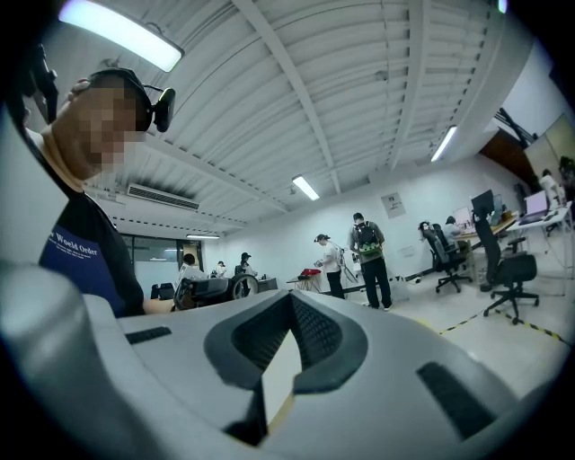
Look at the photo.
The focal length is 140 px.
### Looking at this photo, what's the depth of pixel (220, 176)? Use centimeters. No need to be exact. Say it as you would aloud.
two hundred twenty-three centimetres

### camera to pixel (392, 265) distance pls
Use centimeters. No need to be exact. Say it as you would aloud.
two hundred seventy-nine centimetres

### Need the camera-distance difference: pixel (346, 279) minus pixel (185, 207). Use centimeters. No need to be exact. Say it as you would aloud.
ninety-five centimetres

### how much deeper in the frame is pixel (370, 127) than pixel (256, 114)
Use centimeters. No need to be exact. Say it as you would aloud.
thirty-nine centimetres

